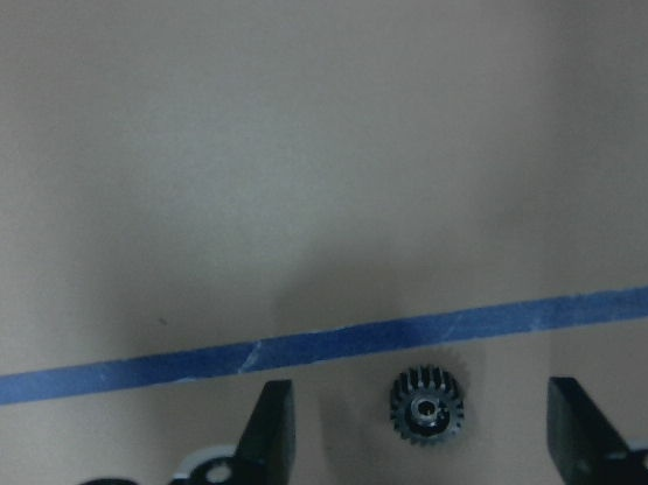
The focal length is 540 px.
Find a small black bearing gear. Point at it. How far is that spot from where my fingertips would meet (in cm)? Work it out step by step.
Where the fingertips would meet: pixel (418, 401), depth ≈ 16.0 cm
Small black bearing gear: pixel (426, 414), depth ≈ 16.5 cm
Ahead = object depth - fingertip depth = 16.5 - 16.0 = 0.5 cm
Right of the fingertips ≈ 0.3 cm
Down from the fingertips ≈ 0.6 cm
Total distance = √(ahead² + right² + down²) = √(0.5² + 0.3² + 0.6²) = 0.8 cm
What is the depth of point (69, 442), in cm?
17.4
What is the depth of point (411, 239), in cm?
15.9
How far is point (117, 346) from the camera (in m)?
0.17
